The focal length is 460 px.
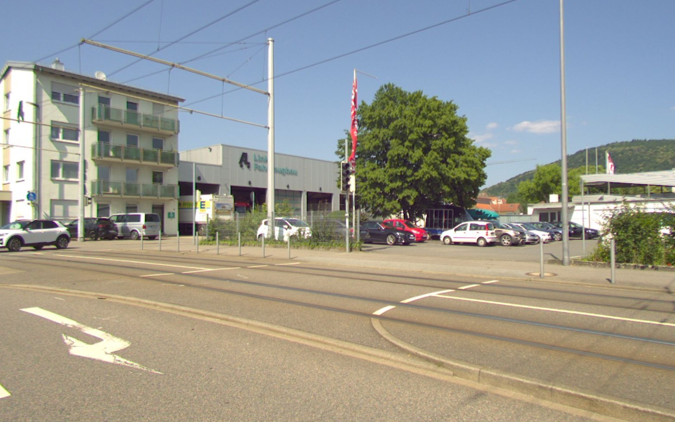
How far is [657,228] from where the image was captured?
38.2ft

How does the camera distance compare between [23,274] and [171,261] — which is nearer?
[23,274]

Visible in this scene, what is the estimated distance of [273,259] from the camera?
1702cm

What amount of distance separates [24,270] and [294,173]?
38719mm

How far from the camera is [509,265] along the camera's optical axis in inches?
502

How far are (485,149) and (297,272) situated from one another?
26.3 m

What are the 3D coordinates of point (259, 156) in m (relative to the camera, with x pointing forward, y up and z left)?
(48.18, 5.60, 8.13)

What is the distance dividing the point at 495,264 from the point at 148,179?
108 feet

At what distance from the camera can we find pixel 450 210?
36930mm

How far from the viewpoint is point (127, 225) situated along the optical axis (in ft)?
110

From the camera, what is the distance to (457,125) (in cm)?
3401

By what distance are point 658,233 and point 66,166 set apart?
3639 cm

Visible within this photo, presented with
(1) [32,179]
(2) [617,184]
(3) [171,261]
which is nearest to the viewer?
(3) [171,261]

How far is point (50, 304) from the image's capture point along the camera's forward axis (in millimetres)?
8338

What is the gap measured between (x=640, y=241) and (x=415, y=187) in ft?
75.5

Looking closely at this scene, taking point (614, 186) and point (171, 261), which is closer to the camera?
point (171, 261)

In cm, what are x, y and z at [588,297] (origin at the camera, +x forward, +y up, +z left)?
(813, -151, -451)

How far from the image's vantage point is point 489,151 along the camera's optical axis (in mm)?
35031

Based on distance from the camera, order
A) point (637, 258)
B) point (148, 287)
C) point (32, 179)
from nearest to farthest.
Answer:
point (148, 287) → point (637, 258) → point (32, 179)

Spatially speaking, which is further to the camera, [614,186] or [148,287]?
[614,186]

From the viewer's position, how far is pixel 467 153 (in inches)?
1350

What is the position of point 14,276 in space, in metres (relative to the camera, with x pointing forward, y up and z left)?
(12.59, -1.70, 8.70)

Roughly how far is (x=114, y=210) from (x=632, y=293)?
1431 inches
